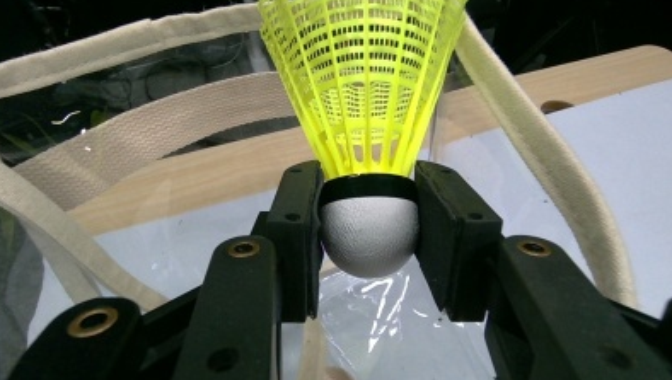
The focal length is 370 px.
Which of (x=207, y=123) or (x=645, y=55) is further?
(x=645, y=55)

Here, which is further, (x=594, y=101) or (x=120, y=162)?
(x=594, y=101)

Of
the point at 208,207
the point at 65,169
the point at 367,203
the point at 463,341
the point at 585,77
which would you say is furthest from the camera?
the point at 585,77

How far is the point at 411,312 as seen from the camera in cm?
26.3

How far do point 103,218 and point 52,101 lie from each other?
22.5 centimetres

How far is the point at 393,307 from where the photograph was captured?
265mm

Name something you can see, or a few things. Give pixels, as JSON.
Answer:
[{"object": "shuttlecock", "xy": [365, 116]}]

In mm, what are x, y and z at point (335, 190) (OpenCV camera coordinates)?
(0, 0, 96)

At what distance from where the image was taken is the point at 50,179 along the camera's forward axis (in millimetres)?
146

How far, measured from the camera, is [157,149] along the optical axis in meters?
0.176

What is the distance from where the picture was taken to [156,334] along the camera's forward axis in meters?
0.066

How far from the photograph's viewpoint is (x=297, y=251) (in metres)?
0.076

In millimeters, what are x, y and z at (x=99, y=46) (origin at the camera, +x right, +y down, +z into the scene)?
(-89, -54, 140)

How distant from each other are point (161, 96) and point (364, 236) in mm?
130

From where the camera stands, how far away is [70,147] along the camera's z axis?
0.492 ft

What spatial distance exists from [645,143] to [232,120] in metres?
0.412

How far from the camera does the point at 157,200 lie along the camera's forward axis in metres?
0.350

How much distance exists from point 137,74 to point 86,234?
2.71 inches
